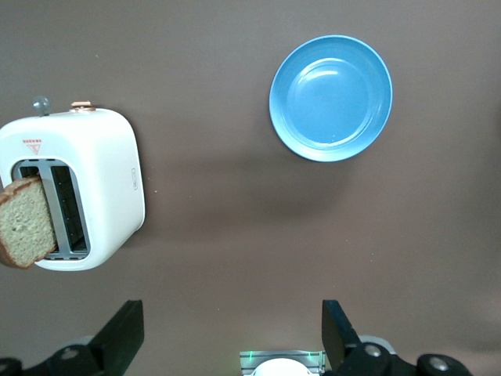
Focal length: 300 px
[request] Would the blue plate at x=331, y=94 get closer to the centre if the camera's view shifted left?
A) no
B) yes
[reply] A)
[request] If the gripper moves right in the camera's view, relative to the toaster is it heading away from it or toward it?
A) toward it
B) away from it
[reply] B)
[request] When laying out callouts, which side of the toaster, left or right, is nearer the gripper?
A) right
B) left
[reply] A)
